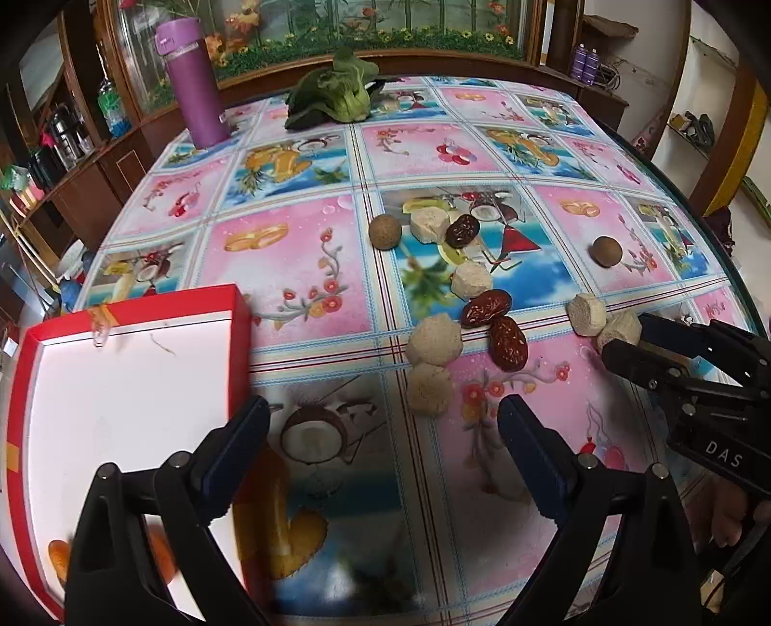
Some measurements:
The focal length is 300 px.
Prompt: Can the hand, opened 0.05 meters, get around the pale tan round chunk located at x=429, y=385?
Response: yes

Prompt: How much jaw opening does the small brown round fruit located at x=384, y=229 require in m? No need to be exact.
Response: 0.02

